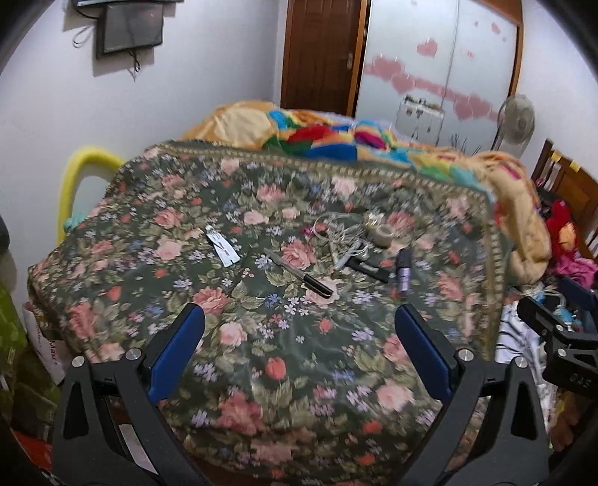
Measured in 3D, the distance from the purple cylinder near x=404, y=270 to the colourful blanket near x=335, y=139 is 0.398 metres.
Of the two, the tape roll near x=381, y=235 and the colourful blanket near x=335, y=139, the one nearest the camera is the tape roll.
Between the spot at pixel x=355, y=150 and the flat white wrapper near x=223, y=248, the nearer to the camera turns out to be the flat white wrapper near x=223, y=248.
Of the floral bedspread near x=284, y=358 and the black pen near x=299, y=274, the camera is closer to the floral bedspread.
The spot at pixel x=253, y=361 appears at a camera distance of 0.234 metres.
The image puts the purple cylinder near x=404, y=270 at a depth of 0.325 metres.
